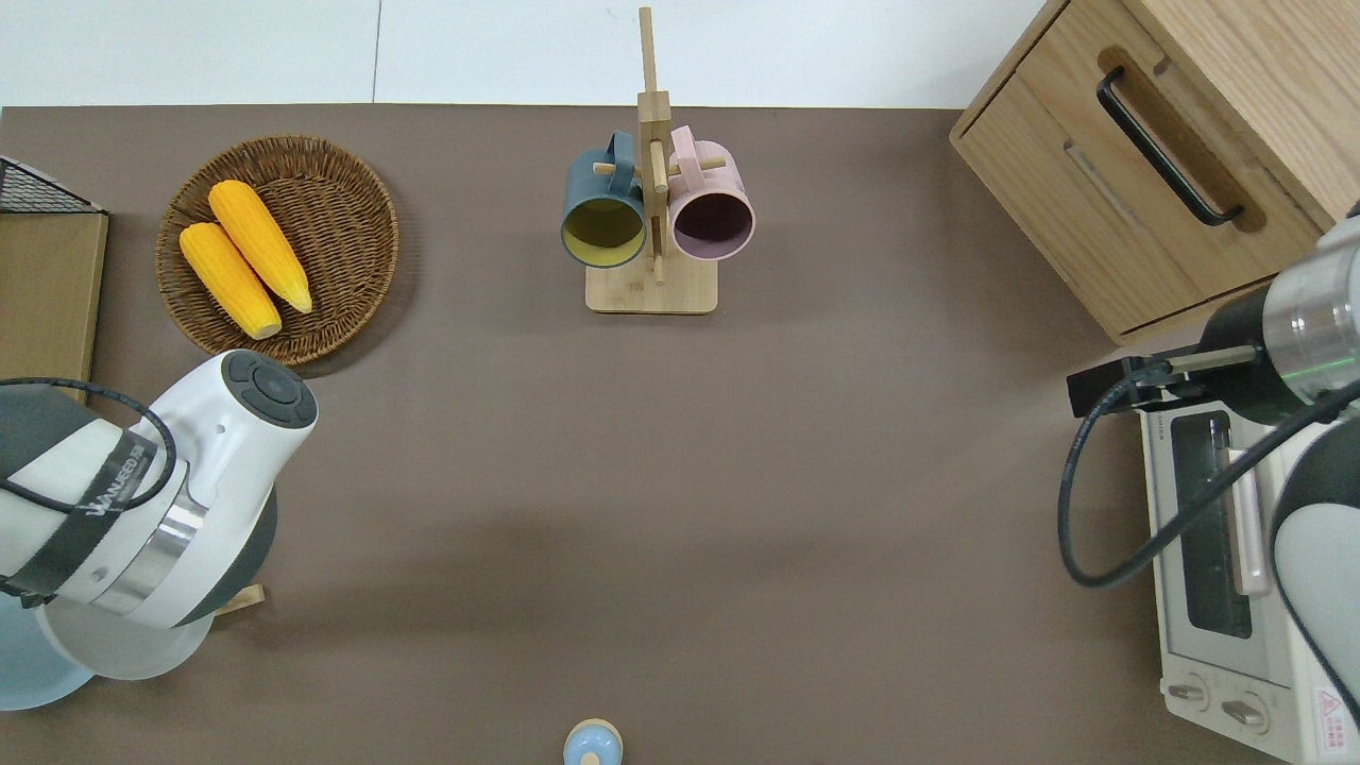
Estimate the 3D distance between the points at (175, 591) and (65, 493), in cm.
8.0
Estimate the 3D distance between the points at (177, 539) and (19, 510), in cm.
7.3
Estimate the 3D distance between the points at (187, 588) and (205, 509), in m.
0.046
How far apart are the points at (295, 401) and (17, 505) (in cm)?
15.4
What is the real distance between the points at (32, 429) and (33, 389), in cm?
2.7
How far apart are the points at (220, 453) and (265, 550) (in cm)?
7.3
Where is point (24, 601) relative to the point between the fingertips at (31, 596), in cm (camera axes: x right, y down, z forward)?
0.7, 0.0, -1.4
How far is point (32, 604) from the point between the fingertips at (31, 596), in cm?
1.9
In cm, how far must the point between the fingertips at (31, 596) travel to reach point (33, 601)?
2.1
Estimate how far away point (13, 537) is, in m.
0.384
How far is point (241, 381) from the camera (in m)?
0.474
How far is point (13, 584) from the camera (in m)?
0.565
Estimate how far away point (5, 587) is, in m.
0.564
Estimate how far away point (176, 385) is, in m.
0.489
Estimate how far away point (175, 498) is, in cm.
43.4
